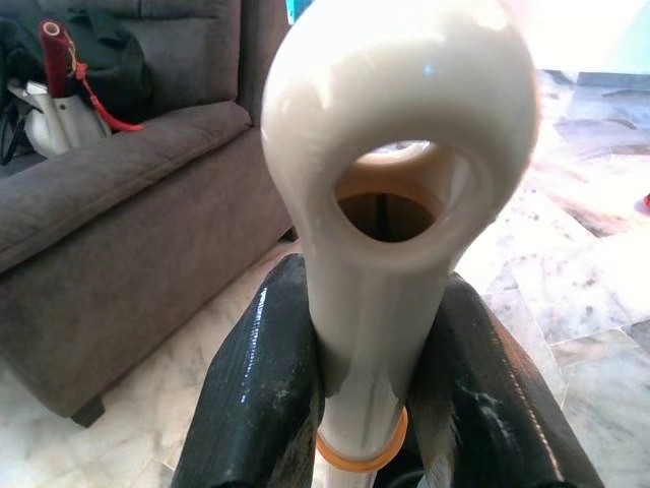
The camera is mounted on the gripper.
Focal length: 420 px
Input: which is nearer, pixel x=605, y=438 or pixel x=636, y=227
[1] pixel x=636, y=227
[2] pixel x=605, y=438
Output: [2]
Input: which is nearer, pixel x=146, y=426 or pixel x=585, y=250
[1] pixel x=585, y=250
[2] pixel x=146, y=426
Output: [2]
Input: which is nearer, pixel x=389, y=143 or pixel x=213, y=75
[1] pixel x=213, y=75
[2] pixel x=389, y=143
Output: [2]
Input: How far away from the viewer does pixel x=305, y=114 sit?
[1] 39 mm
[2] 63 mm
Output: [2]
